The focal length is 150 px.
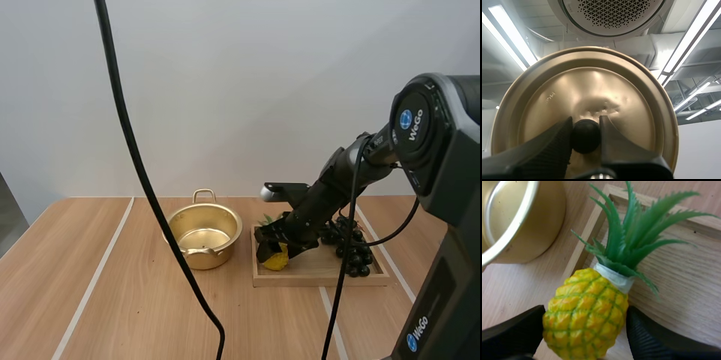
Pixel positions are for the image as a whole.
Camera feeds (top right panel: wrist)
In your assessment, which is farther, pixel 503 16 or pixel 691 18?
pixel 691 18

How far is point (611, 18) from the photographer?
1.105 metres

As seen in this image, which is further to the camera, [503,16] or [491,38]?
[491,38]

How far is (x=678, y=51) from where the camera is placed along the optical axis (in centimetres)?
168.7

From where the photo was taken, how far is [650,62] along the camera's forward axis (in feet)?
6.514

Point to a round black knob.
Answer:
[585, 135]

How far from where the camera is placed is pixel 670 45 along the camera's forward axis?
1.908m

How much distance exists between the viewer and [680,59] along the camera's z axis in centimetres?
178.1

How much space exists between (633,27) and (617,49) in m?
0.582

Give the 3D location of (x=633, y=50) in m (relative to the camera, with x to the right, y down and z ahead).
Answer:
(0.369, -0.493, 1.834)

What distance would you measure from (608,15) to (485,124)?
350.4cm

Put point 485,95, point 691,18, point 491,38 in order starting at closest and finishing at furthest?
point 491,38
point 691,18
point 485,95

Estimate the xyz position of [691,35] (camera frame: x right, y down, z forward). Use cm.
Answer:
(89.1, -54.8, 147.1)

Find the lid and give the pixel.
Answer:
(593, 85)

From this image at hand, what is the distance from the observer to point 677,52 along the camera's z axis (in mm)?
1694

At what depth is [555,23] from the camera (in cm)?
200.9

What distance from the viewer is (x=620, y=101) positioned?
0.150m

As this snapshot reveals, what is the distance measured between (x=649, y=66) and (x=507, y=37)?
67.59 inches

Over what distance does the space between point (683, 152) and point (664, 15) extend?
188.4 cm
